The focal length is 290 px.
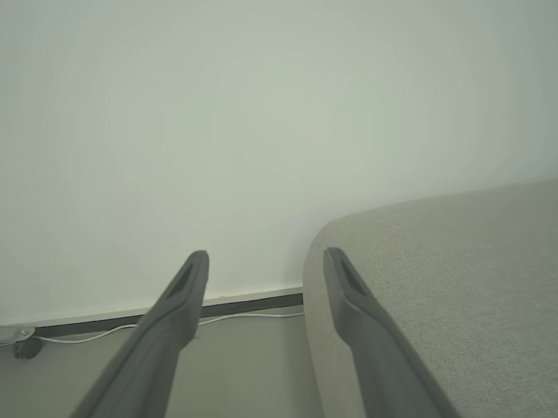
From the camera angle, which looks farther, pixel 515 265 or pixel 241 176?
pixel 241 176

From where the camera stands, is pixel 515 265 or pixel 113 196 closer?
pixel 515 265

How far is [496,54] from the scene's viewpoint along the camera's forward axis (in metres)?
0.535

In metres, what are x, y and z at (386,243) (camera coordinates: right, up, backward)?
(0.142, -0.047, -0.391)

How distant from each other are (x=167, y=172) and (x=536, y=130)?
75.5cm

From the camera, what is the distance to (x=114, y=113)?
1.716 ft

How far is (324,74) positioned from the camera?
0.528 m

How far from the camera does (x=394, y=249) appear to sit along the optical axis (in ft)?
1.227

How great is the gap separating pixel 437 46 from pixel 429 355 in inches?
20.10

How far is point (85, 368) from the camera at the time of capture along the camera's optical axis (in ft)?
2.160

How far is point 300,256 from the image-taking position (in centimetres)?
71.0

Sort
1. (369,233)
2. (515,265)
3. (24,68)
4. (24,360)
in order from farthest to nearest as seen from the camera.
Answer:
1. (24,360)
2. (24,68)
3. (369,233)
4. (515,265)

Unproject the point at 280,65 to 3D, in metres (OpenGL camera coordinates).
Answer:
(0.001, 0.246, -0.515)

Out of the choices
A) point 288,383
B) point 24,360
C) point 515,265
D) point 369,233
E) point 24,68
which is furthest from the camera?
point 24,360

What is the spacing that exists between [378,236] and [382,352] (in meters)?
0.361

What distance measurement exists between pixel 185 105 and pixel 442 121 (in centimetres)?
49.0

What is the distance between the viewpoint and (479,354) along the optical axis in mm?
231

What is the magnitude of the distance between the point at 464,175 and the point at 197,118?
570 mm

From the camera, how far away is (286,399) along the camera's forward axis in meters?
0.556

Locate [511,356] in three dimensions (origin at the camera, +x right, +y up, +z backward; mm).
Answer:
(183, -116, -222)

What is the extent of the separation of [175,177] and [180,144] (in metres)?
0.070

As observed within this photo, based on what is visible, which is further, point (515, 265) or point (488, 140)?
point (488, 140)

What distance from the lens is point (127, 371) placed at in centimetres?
5.8
